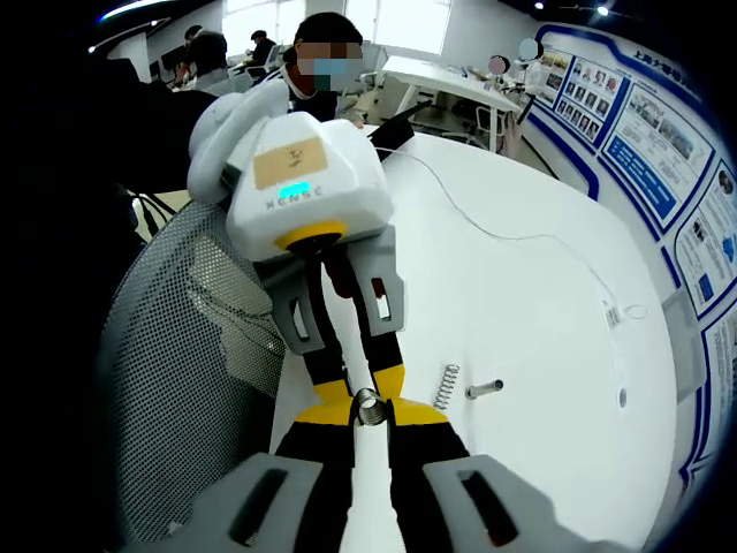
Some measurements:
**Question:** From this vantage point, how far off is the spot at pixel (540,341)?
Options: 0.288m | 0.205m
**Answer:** 0.288m

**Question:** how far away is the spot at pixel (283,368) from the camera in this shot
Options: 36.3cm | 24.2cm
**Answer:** 24.2cm

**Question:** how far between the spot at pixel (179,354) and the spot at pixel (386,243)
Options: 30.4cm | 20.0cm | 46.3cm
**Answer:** 20.0cm

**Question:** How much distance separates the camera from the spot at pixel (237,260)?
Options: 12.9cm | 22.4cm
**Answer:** 22.4cm

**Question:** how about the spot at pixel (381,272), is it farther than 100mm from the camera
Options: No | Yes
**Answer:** Yes

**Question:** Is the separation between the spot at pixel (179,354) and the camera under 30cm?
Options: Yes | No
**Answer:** Yes

